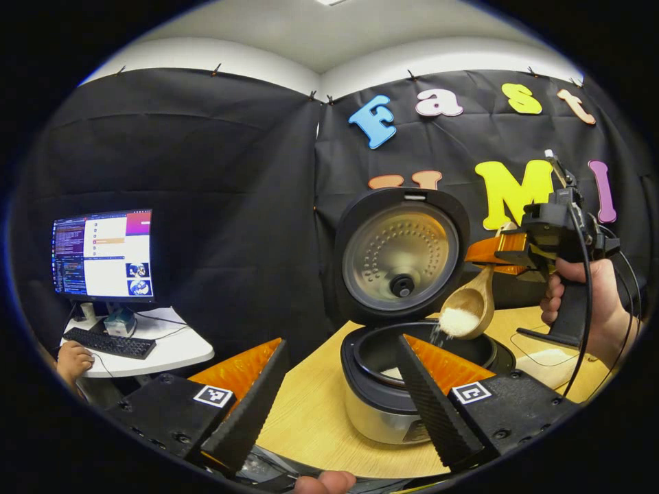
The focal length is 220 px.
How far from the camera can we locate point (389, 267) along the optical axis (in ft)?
1.069

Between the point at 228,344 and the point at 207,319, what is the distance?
16.0 centimetres

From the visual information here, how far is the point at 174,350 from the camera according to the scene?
37.6 centimetres

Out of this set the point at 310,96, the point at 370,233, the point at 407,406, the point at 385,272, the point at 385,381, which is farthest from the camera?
the point at 310,96

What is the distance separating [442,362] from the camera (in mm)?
92

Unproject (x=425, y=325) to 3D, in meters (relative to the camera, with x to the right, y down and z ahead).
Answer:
(0.161, 0.152, 0.323)

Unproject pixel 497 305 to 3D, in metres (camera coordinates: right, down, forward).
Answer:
(0.624, 0.251, 0.611)

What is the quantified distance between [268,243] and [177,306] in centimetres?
49.8

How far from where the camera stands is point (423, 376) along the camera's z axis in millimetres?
81

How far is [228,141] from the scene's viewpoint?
740 mm

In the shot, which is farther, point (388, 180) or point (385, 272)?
point (388, 180)

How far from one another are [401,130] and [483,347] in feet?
3.148

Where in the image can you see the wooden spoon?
[471, 307]

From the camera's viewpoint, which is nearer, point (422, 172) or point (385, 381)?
point (385, 381)

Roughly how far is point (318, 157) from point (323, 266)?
2.038 feet

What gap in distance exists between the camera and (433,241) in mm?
307

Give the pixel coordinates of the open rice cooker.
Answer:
(387, 383)

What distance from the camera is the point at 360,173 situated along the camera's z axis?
0.934 metres

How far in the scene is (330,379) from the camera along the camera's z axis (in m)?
0.345
